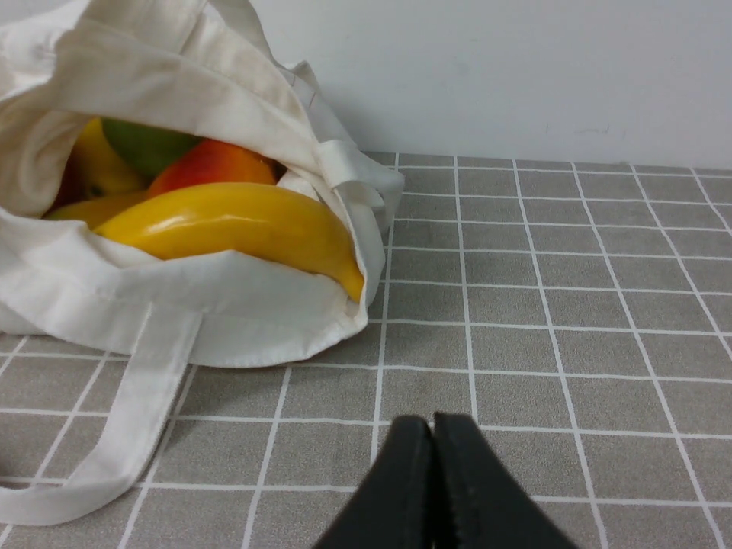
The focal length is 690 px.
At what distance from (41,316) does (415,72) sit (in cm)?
34.5

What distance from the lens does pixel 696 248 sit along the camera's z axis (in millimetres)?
480

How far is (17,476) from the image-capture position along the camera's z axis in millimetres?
323

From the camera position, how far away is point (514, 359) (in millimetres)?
387

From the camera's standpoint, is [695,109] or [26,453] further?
[695,109]

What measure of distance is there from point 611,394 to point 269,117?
24.2cm

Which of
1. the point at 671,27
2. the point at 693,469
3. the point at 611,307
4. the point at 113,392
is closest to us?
the point at 693,469

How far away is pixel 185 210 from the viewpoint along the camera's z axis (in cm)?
34.7

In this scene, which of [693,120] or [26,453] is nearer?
[26,453]

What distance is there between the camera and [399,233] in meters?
0.49

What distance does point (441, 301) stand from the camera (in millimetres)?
430

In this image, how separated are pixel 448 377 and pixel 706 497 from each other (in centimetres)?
13.8

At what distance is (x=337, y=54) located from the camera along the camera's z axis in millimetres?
549

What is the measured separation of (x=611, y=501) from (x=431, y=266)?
200 millimetres

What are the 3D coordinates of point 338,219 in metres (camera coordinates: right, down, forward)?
(-0.015, -0.030, 0.377)

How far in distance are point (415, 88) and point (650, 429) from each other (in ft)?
1.10

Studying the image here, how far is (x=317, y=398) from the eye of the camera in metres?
0.36

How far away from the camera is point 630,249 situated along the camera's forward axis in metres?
0.48

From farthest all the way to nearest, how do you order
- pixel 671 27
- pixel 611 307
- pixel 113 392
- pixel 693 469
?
pixel 671 27 → pixel 611 307 → pixel 113 392 → pixel 693 469

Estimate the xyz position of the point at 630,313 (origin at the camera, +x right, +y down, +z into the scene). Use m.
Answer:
(0.164, 0.024, 0.420)

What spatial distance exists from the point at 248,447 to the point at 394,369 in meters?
0.09

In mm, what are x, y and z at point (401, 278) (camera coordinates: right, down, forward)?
(23, 3, 449)

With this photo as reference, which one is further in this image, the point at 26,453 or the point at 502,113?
the point at 502,113
